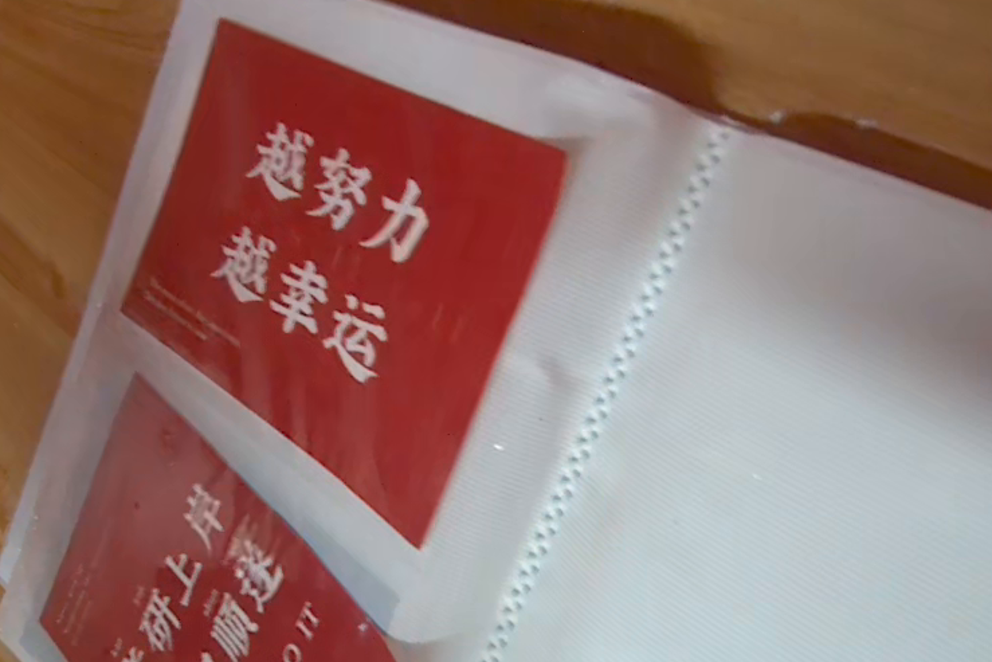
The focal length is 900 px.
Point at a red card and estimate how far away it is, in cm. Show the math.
Position in the image: (355, 215)
Endpoints: (269, 423), (398, 89)
Apparent size = √((398 - 269)² + (423 - 89)²) = 358 px
True size ≈ 9.4 cm
Distance = focal length × true size / apparent size = 900 × 9.4 / 358 = 23.6 cm
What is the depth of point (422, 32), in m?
0.245
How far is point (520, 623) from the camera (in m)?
0.224
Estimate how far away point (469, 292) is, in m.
0.222
